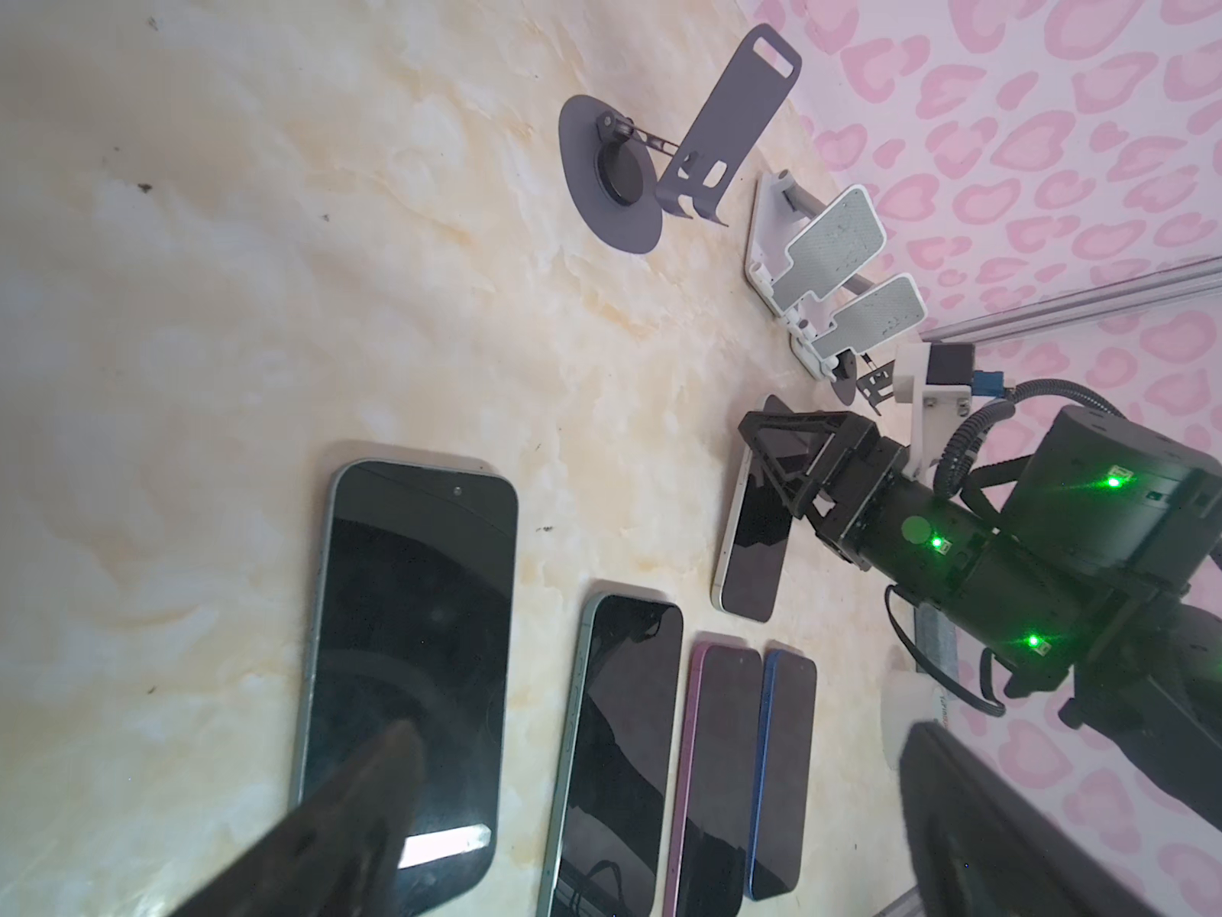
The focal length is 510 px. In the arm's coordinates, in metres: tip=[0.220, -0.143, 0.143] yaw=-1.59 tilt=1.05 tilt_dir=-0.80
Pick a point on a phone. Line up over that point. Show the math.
Phone: at (599, 876)
Spot straight below the gripper: (370, 666)
Gap right in the image ~ 0.109 m
Gap up in the image ~ -0.100 m
Image right, in the arm's axes = (cos(yaw), sin(yaw)) = (cos(-1.59), sin(-1.59)) = (-0.019, -1.000)
Image up, in the arm's axes = (-sin(yaw), cos(yaw)) = (1.000, -0.019)
Move = gap right * image right + gap up * image up = 0.109 * (-0.019, -1.000) + (-0.100) * (1.000, -0.019) = (-0.102, -0.107) m
Target = tip + move = (0.220, -0.143) + (-0.102, -0.107) = (0.118, -0.250) m
Length of the move = sqrt((-0.102)**2 + (-0.107)**2) = 0.148 m
Lined up to begin with (within 0.02 m)? 0.148 >= 0.02, so no
